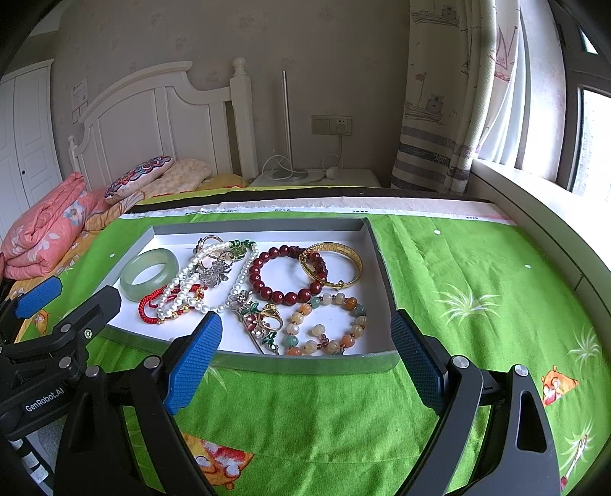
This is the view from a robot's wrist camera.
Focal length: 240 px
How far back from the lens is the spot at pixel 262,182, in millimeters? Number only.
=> 914
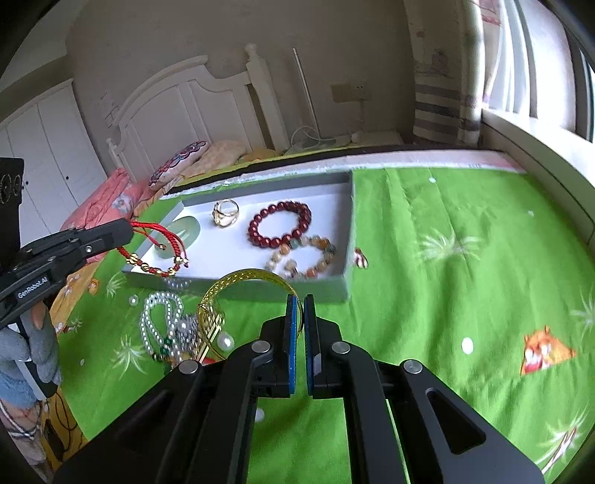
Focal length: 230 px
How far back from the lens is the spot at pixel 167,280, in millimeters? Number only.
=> 213
